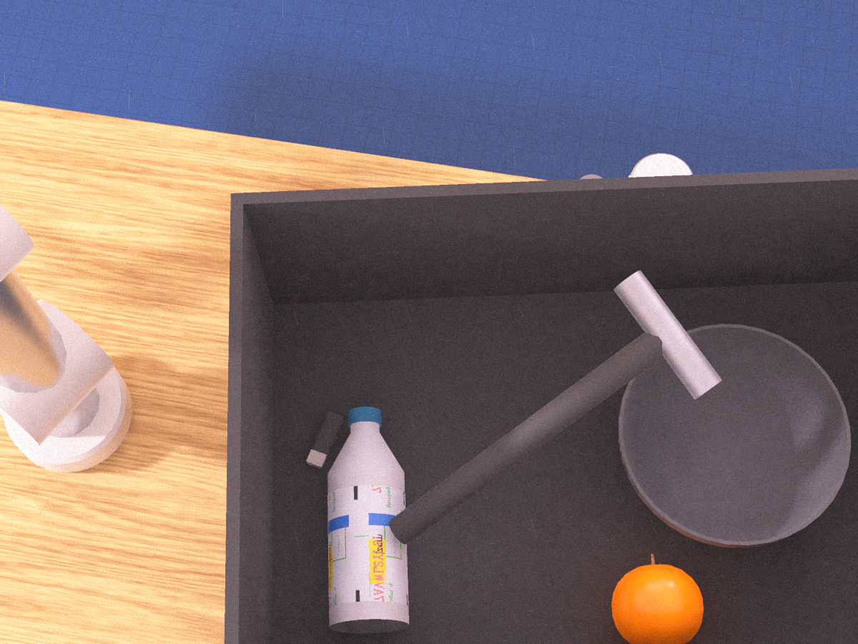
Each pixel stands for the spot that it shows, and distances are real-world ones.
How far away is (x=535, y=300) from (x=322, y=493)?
0.898ft

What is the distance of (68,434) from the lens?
4.369 ft

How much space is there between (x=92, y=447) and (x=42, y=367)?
0.153 meters

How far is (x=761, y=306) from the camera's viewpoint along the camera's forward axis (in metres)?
1.406

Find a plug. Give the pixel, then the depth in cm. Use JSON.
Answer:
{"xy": [324, 439], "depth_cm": 135.2}

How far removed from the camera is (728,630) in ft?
4.246

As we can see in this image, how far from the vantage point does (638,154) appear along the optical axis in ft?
7.054

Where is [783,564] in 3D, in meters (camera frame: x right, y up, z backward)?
(0.315, -0.216, -1.315)

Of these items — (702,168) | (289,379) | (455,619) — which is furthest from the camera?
(702,168)

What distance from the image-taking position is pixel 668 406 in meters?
1.353

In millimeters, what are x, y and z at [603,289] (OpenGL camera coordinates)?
(166, 31, -1410)

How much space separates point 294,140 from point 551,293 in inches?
33.46

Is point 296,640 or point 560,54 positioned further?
point 560,54

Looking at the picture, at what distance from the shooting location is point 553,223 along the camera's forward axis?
4.165 feet

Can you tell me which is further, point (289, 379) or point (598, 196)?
point (289, 379)

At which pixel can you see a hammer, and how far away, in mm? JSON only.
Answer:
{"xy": [571, 405], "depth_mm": 1207}

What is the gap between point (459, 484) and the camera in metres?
1.237

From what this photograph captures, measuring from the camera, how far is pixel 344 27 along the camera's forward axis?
223.7 cm

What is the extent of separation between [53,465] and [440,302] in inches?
15.23
